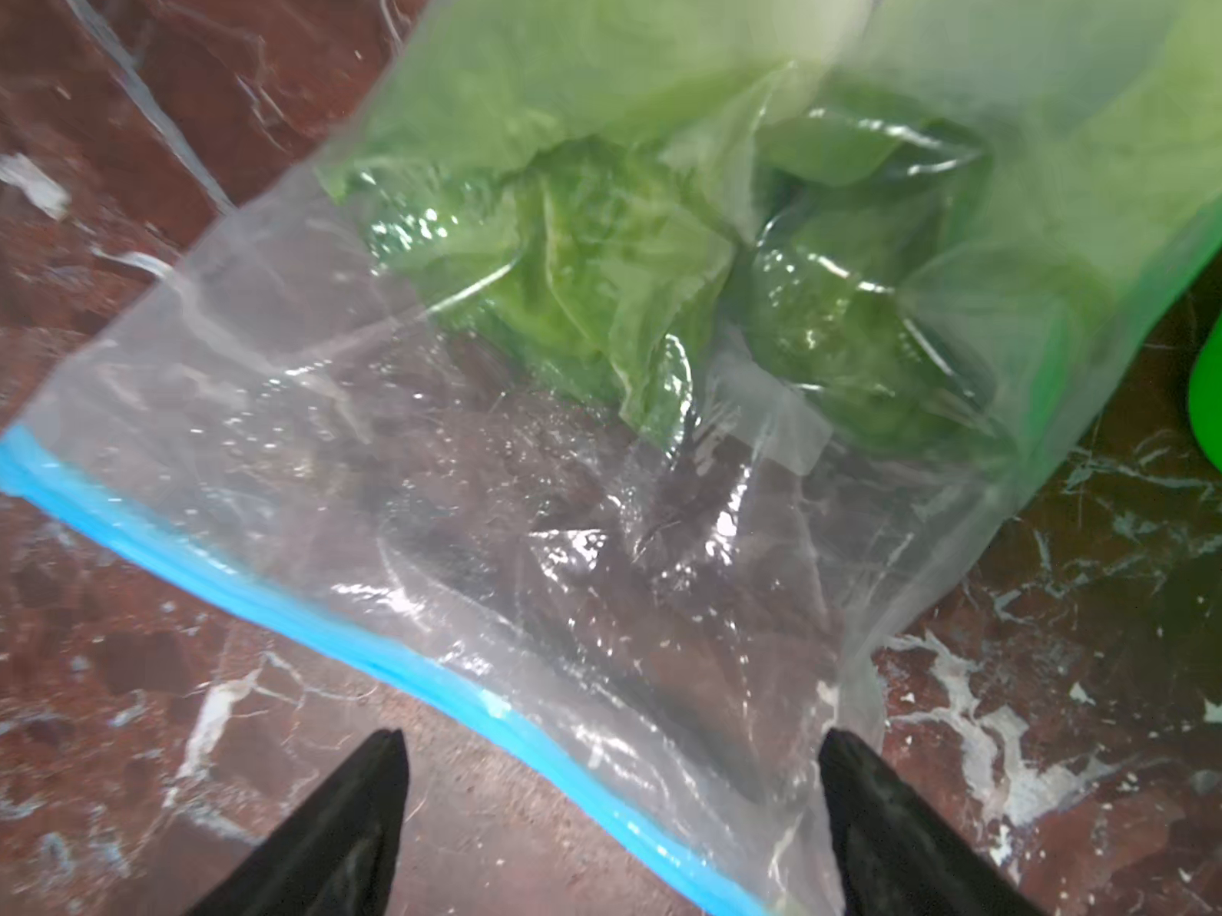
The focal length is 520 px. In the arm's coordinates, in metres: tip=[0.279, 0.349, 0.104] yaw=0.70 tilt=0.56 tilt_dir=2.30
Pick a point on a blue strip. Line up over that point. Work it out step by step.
Blue strip: at (18, 466)
Spot straight below the gripper: (615, 636)
Error right in the image ≈ -0.224 m
Error up in the image ≈ 0.055 m
Image right, in the arm's axes = (cos(yaw), sin(yaw)) = (cos(0.70), sin(0.70)) = (0.765, 0.644)
Image up, in the arm's axes = (-sin(yaw), cos(yaw)) = (-0.644, 0.765)
Move = error right * image right + error up * image up = -0.224 * (0.765, 0.644) + 0.055 * (-0.644, 0.765) = (-0.207, -0.102) m
Goal = tip + move = (0.279, 0.349) + (-0.207, -0.102) = (0.072, 0.247) m
Distance to move = sqrt((-0.207)^2 + (-0.102)^2) = 0.231 m
Lined up before moving (within 0.02 m)? 0.231 >= 0.02, so no
